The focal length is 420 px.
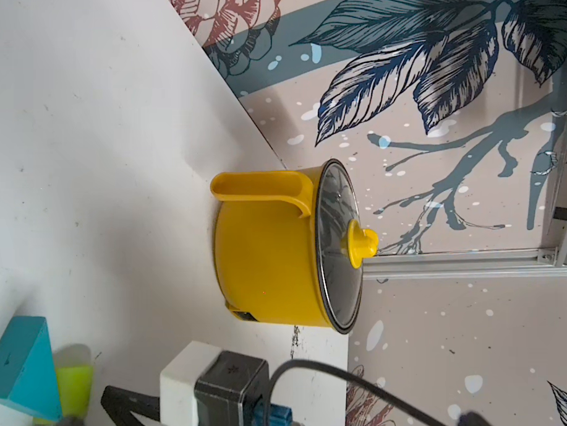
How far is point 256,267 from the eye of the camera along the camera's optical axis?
1.365 ft

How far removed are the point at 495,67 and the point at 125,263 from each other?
0.460 meters

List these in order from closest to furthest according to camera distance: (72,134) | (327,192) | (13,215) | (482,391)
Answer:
(13,215) → (72,134) → (327,192) → (482,391)

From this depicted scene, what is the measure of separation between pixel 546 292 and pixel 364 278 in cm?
36.4

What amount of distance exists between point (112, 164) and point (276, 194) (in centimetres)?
14.0

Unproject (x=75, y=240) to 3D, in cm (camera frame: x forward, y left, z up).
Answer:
(28.7, 14.6, -1.7)

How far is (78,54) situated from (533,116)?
0.550 meters

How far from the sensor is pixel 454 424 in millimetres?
797

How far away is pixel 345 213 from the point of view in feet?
1.479

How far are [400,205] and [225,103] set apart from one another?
42.6 cm

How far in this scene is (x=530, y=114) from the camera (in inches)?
22.01

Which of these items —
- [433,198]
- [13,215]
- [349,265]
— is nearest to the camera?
[13,215]

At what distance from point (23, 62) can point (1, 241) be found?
0.108 m

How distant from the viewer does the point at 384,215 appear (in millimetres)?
832

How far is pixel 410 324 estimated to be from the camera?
3.017 feet

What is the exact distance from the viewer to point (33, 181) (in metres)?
0.260

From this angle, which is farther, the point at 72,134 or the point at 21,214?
the point at 72,134

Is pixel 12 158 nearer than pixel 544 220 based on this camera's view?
Yes

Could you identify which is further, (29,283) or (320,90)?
(320,90)

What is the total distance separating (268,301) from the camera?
1.409 feet

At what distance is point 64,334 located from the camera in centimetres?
27.5

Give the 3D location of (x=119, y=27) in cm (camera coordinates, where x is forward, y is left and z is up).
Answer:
(34.0, 13.8, 14.6)

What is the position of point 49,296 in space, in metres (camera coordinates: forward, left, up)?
(0.266, 0.152, -0.050)
